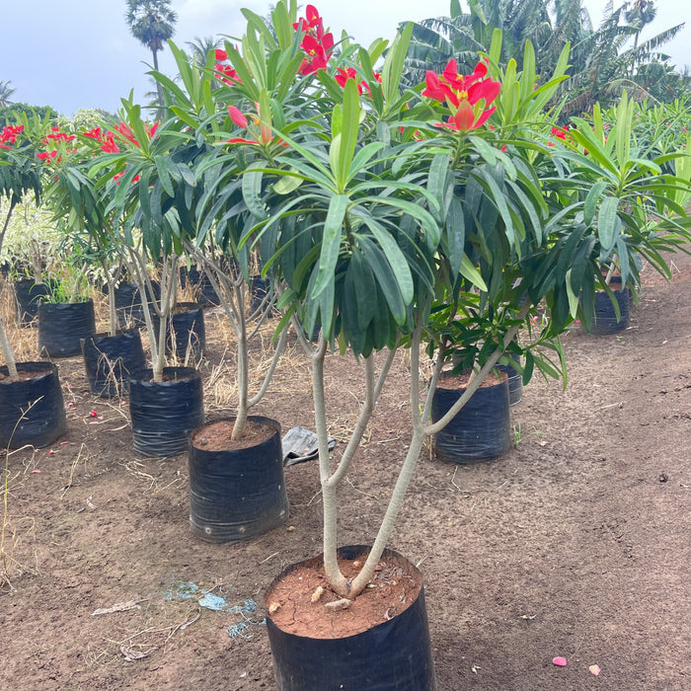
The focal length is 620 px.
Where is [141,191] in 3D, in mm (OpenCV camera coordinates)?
(-533, -404, 1626)

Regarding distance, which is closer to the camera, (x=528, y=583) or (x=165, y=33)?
(x=528, y=583)

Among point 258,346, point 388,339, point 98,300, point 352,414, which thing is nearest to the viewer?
point 388,339

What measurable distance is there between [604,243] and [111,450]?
3.19m

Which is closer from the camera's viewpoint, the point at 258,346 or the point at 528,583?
the point at 528,583

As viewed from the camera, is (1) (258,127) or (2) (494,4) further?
(2) (494,4)

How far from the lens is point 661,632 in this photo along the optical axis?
193 cm

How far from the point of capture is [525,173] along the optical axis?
121 centimetres

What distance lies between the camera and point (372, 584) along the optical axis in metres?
1.75

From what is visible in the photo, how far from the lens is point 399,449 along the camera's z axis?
3469 millimetres

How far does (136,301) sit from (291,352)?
2.60 meters

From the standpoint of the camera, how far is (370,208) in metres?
1.27

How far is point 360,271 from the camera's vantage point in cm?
118

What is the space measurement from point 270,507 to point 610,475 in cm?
166

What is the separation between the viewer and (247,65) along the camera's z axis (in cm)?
144

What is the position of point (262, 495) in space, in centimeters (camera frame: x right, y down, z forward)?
(-36, 64, 265)

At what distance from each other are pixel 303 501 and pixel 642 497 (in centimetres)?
152

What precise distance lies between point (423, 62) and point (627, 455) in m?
17.5

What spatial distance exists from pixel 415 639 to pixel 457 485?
1557mm

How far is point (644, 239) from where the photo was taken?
1.38 metres

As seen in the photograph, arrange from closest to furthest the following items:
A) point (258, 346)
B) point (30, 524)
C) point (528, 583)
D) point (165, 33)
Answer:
point (528, 583) → point (30, 524) → point (258, 346) → point (165, 33)

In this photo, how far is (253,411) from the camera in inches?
165

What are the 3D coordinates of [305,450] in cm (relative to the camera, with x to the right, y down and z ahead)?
(-22, 59, 346)
